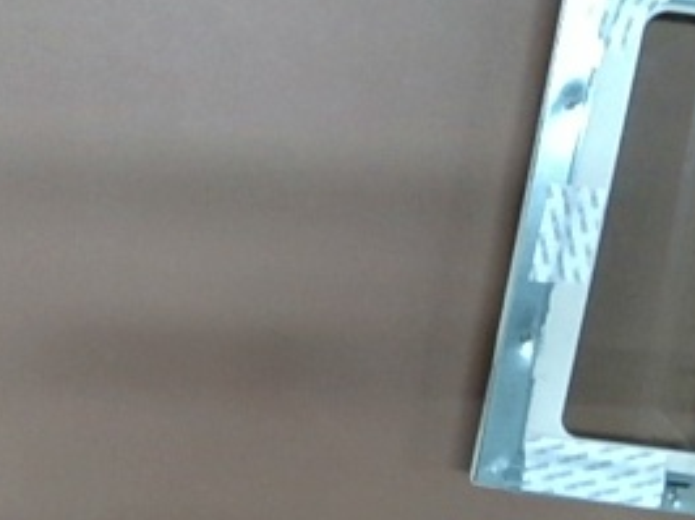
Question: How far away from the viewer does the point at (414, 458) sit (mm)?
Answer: 589

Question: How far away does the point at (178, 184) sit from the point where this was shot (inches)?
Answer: 21.0

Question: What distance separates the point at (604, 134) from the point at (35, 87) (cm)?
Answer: 29.2

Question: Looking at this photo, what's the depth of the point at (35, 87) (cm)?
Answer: 51.0

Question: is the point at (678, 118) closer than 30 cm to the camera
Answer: No.

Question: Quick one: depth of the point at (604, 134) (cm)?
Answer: 52.3

